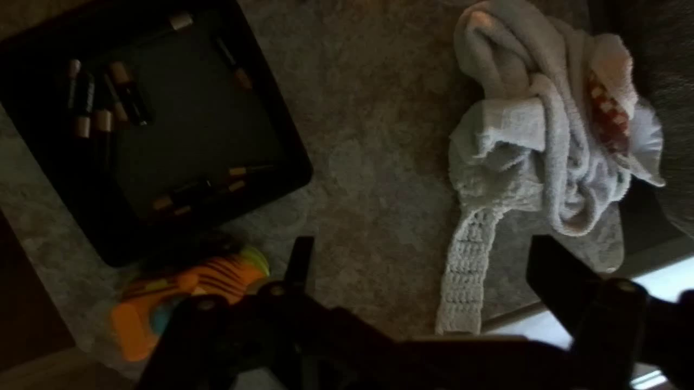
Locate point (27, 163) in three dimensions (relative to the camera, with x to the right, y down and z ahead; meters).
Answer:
(-0.262, -0.028, 0.324)

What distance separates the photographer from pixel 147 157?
33.1 centimetres

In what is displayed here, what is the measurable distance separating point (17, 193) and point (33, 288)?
75.9cm

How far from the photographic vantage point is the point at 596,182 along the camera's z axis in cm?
33.3

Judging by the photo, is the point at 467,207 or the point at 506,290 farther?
the point at 506,290

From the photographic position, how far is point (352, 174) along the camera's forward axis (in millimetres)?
363

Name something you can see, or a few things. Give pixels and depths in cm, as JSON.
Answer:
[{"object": "white cloth", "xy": [509, 136], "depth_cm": 27.2}]

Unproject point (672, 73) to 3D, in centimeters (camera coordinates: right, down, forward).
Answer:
(26.4, -10.2, 32.6)

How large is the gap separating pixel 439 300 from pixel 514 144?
0.601ft

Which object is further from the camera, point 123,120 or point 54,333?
point 54,333

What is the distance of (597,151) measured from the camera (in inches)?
12.59

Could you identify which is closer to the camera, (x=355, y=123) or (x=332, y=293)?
(x=355, y=123)

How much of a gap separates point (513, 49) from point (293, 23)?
0.177m

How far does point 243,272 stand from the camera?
1.042 feet

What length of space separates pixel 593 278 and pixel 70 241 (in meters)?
0.384

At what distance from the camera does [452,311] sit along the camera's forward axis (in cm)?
40.2

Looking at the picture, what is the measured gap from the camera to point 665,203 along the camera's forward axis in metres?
0.402

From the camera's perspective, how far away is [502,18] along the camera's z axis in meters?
0.307
